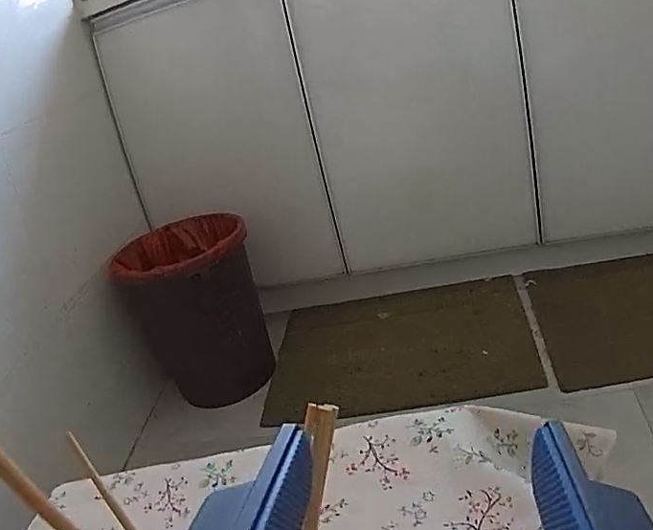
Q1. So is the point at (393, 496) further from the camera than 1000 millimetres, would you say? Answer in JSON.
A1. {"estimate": false}

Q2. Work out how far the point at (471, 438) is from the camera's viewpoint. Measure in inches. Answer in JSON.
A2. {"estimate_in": 18.9}

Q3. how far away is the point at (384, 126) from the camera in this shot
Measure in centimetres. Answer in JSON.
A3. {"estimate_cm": 108.8}

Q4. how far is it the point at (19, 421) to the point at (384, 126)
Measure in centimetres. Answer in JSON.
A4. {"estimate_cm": 80.8}

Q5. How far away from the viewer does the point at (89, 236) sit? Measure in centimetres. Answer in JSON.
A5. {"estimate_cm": 102.8}

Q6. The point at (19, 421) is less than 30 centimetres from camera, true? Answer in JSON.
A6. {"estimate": false}

